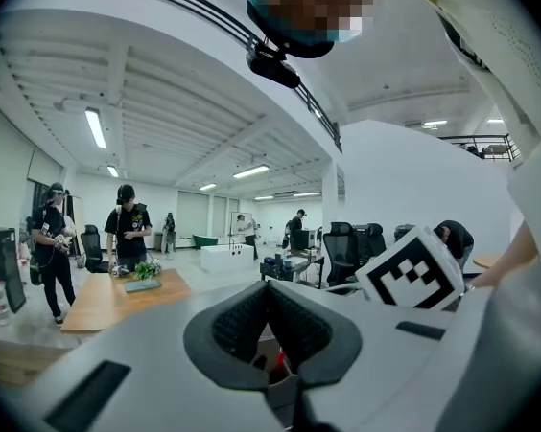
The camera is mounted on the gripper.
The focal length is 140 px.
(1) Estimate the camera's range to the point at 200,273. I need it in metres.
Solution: It's 3.605 m away.
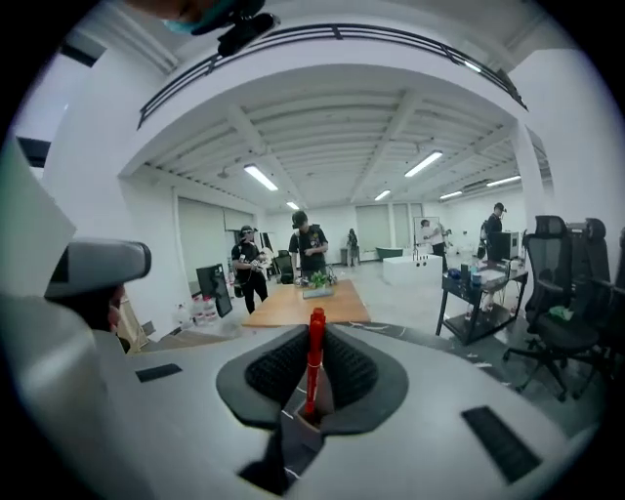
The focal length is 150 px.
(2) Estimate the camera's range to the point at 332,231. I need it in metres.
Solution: It's 6.110 m away.
